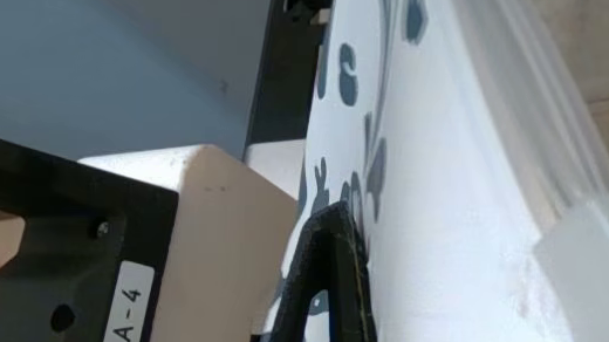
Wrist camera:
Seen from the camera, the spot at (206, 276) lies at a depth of 244 mm.
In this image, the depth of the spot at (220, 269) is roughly 251 mm.
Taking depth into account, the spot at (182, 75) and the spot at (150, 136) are 223 mm apart.
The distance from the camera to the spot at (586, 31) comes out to 1171 mm.
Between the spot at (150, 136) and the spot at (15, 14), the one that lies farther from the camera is the spot at (150, 136).
